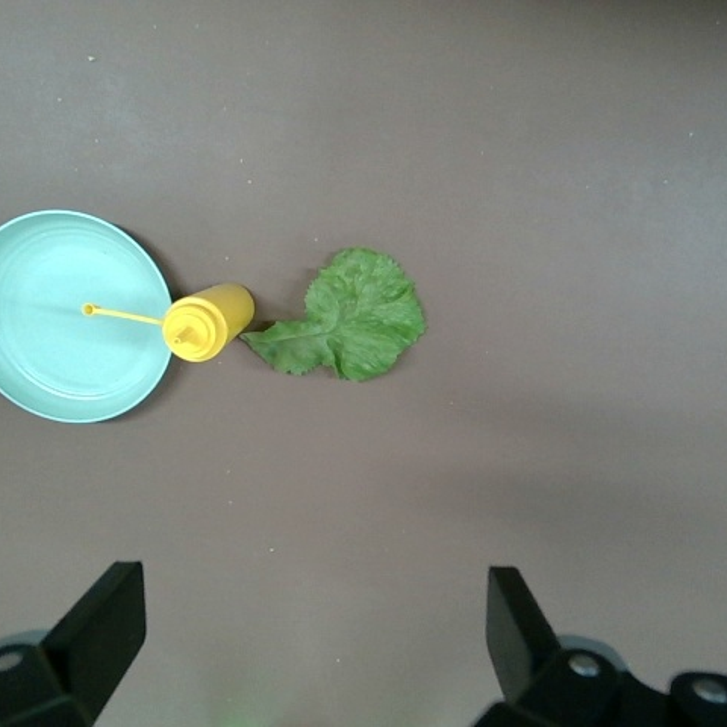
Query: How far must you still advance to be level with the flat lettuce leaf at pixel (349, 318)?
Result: approximately 395 millimeters
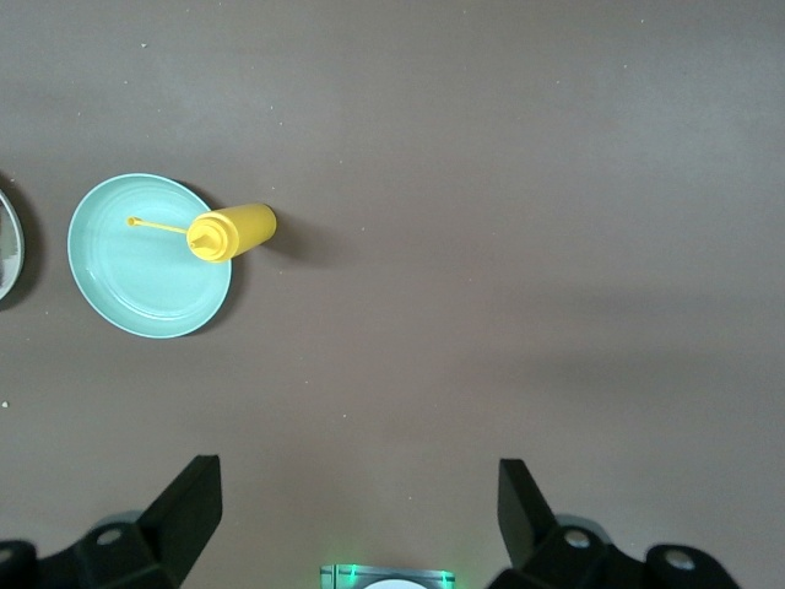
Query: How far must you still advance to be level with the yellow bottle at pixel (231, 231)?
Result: approximately 280 millimeters
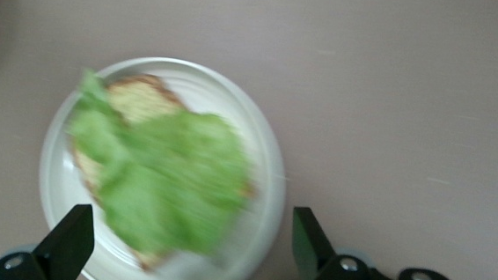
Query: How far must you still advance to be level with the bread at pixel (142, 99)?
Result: approximately 126 millimeters
